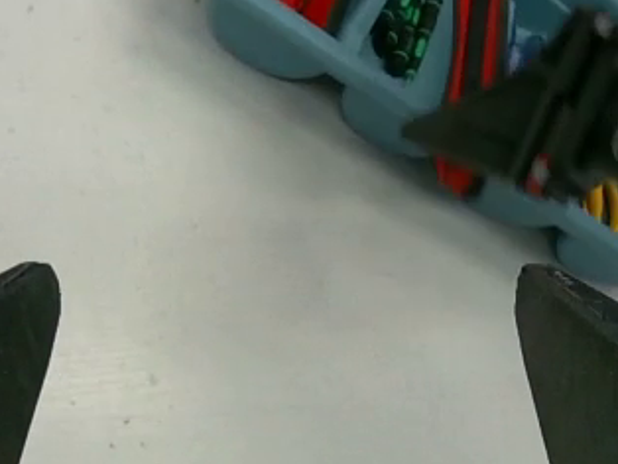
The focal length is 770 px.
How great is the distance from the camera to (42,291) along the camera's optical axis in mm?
145

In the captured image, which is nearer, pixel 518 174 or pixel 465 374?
pixel 518 174

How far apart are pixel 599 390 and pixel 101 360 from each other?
382 mm

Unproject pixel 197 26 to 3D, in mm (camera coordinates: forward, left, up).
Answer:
(567, 83, 153)

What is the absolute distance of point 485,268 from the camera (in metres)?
0.648

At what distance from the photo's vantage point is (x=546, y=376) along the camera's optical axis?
13.5 centimetres

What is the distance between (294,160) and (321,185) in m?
0.029

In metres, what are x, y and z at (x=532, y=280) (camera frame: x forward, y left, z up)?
(0.143, -0.042, -0.009)

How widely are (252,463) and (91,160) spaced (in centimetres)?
21.5

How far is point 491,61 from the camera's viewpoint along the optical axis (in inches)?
25.08

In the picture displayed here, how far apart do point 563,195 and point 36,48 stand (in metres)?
0.337

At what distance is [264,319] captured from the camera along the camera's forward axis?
20.41 inches

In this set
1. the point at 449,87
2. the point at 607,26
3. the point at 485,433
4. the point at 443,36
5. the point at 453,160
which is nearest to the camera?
the point at 607,26

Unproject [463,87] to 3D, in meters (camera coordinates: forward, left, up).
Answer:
(0.622, -0.126, 0.118)

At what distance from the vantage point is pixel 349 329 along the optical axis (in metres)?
0.553

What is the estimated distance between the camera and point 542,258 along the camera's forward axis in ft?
2.265

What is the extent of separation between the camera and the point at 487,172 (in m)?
0.416

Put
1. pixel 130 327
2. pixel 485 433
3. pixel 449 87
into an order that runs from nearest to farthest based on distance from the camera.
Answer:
pixel 130 327, pixel 485 433, pixel 449 87

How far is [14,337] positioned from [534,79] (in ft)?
1.072

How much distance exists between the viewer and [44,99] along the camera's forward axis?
48.3cm

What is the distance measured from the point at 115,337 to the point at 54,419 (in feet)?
0.191

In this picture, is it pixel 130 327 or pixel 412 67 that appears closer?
pixel 130 327

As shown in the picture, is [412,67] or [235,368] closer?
[235,368]
